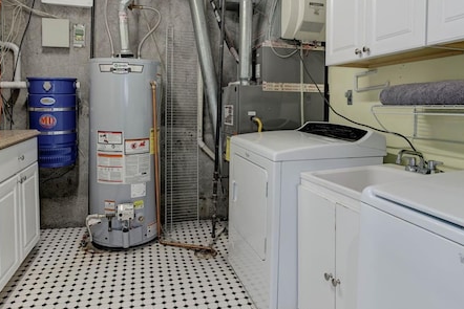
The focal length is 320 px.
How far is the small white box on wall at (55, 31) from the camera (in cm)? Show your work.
Edges: (55, 18), (55, 47)
Real size ≈ 26.1 cm
Size in pixels = 47 - 18 = 29 px
Depth = focal length × real size / size in pixels = 320 × 26.1 / 29 = 288.0 cm
